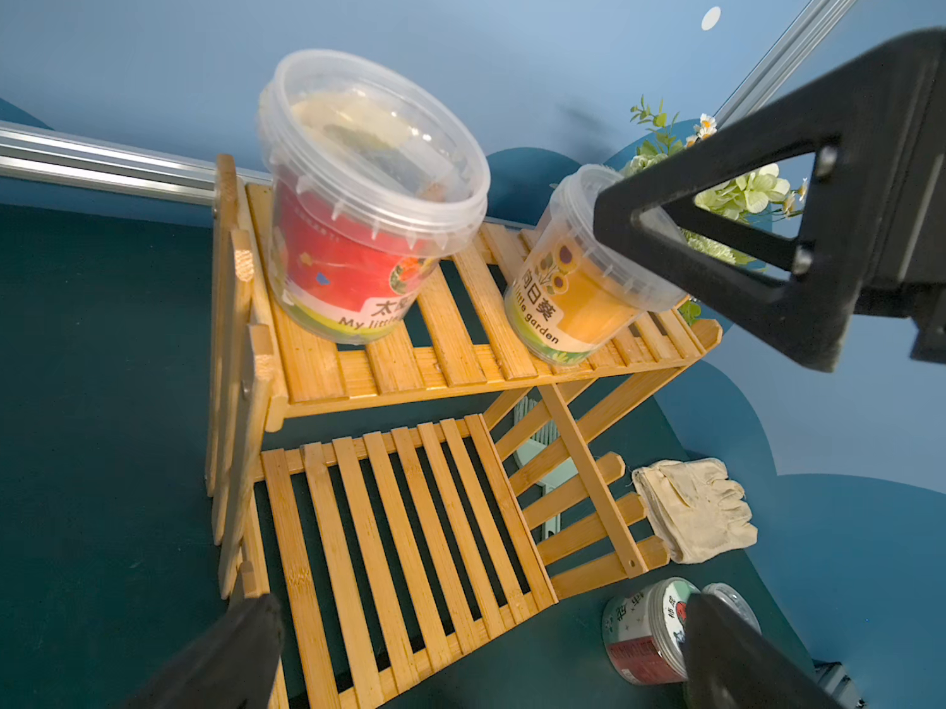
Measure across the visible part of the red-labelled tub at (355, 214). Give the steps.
Actual span ≈ 6.5 cm
Edge pixels: (273, 201), (489, 184)
Span in the image = √((489 − 273)² + (201 − 184)²) = 217 px
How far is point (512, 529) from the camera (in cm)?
44.9
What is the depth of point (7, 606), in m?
0.267
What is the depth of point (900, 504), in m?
0.546
